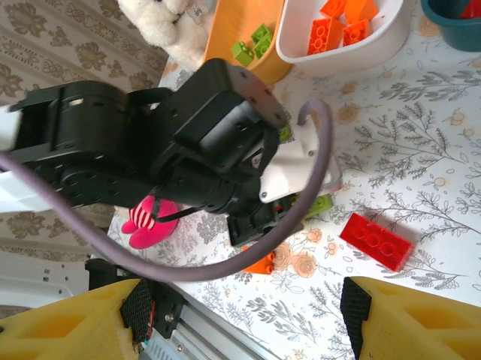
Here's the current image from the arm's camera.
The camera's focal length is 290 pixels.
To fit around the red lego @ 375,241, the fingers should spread 1.2 inches.
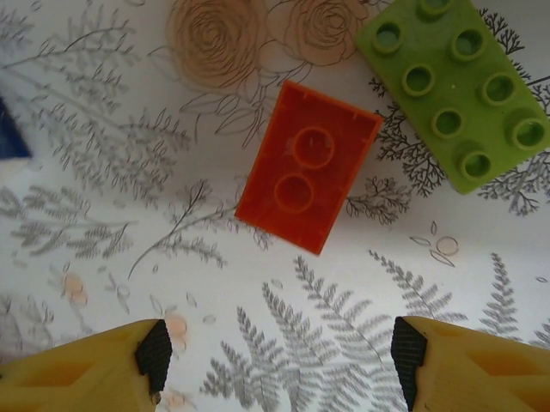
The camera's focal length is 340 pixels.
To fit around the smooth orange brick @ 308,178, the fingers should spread 1.2 inches.
